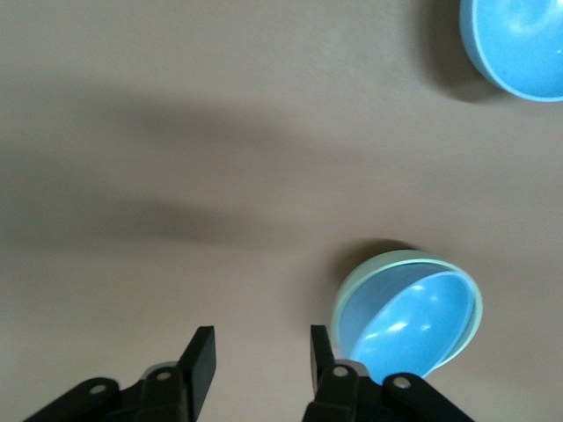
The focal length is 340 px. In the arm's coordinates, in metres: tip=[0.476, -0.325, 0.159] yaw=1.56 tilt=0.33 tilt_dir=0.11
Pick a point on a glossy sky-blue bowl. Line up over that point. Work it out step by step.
Glossy sky-blue bowl: at (513, 37)
Going straight down, the gripper lands at: (265, 209)
Offset right in the picture: about 0.195 m
Offset up in the picture: about 0.140 m
Picture right, in the arm's axes = (cos(yaw), sin(yaw)) = (cos(1.56), sin(1.56)) = (0.011, 1.000)
Picture up, in the arm's axes = (-sin(yaw), cos(yaw)) = (-1.000, 0.011)
Move = offset right * picture right + offset up * picture up = 0.195 * (0.011, 1.000) + 0.140 * (-1.000, 0.011) = (-0.138, 0.197) m
Goal = tip + move = (0.476, -0.325) + (-0.138, 0.197) = (0.338, -0.128) m
Distance to move = sqrt((-0.138)^2 + 0.197^2) = 0.241 m
Lined up to begin with (within 0.02 m)? 0.241 >= 0.02, so no
